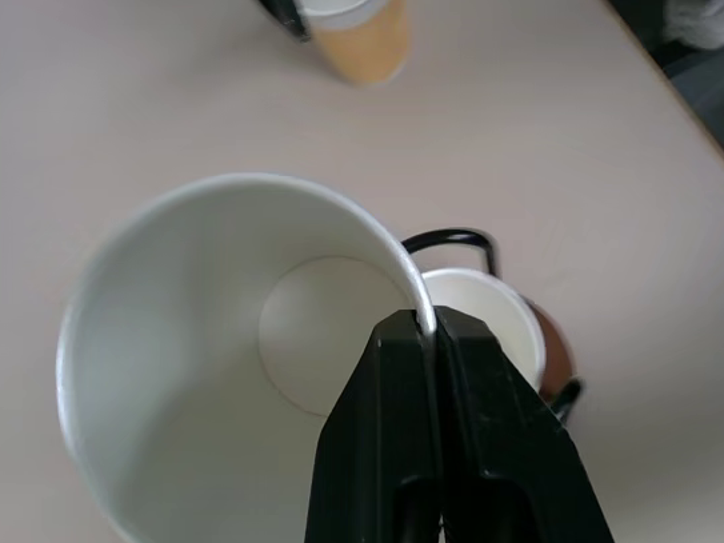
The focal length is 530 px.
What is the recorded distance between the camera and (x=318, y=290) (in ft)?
0.496

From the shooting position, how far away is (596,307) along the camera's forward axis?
0.287 m

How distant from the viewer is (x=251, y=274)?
0.144 meters

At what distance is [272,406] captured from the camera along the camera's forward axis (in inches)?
5.92

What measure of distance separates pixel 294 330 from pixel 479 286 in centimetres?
9.8

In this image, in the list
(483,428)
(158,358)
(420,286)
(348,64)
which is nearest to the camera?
(483,428)

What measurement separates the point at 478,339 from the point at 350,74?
31.5 centimetres

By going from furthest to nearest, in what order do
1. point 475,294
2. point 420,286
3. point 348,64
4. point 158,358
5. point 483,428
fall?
point 348,64, point 475,294, point 158,358, point 420,286, point 483,428

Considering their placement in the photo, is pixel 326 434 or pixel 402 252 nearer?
pixel 326 434

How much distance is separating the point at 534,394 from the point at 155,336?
0.087 meters

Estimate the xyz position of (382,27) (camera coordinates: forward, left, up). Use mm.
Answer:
(312, -12, 146)

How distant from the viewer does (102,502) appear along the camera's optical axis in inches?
3.54

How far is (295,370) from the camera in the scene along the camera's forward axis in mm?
155

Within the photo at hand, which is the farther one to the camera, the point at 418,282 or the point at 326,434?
the point at 418,282

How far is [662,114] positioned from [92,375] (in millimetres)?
332

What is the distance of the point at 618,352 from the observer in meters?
0.278

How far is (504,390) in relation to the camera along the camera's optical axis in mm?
68

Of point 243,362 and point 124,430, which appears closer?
point 124,430

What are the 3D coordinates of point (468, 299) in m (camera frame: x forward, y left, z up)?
(0.226, -0.046, -0.012)

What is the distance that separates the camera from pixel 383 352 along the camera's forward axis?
0.243 feet

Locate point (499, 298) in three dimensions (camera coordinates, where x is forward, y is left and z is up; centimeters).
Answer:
(21.9, -5.8, -1.1)

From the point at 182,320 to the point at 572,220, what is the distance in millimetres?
246
